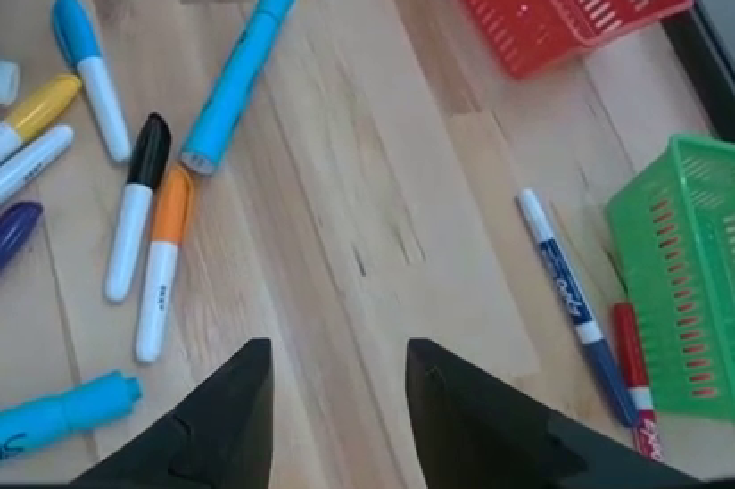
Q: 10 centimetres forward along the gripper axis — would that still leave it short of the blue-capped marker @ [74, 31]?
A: Yes
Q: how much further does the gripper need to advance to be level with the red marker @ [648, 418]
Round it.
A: 0.16 metres
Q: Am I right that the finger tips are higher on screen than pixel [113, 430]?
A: Yes
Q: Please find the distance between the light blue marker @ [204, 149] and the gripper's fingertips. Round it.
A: 0.17 metres
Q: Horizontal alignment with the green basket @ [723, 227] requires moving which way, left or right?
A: Right
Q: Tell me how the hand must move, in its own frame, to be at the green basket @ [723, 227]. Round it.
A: Right: 0.27 metres / down: 0.06 metres / forward: 0.26 metres
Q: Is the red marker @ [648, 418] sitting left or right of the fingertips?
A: Right
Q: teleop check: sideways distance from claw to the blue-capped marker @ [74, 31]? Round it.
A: Left: 0.11 metres
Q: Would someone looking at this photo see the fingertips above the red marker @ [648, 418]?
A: Yes
